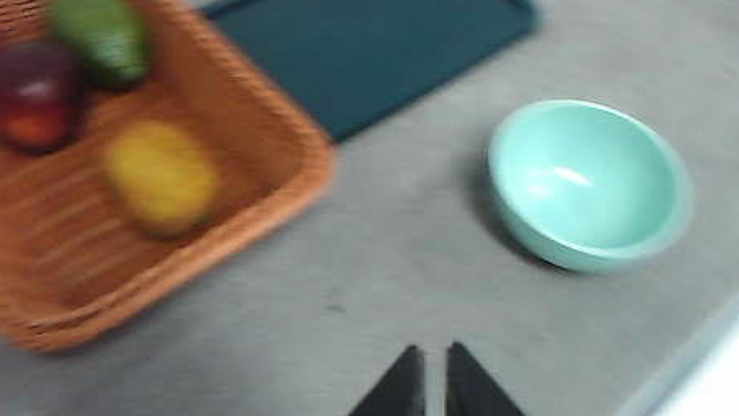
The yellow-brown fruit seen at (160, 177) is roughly 2.1 inches across.
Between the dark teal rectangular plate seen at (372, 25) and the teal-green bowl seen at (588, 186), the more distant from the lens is the dark teal rectangular plate.
